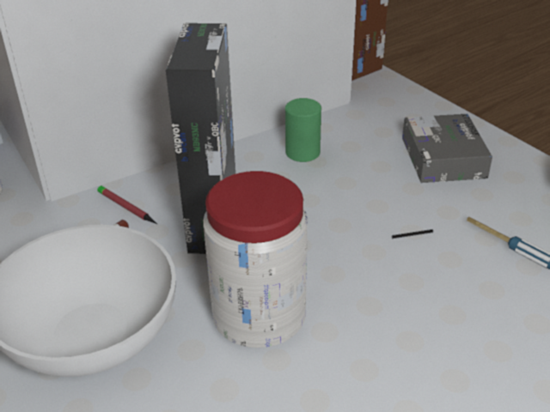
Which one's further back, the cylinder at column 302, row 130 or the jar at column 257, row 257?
The cylinder, I'd say.
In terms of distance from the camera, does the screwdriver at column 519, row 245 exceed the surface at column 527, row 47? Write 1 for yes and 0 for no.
0
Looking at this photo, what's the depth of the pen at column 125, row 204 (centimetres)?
About 71.2 cm from the camera.
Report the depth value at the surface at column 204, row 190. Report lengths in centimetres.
It's 61.7 cm away.
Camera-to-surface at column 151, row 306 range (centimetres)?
59.5 cm or so.
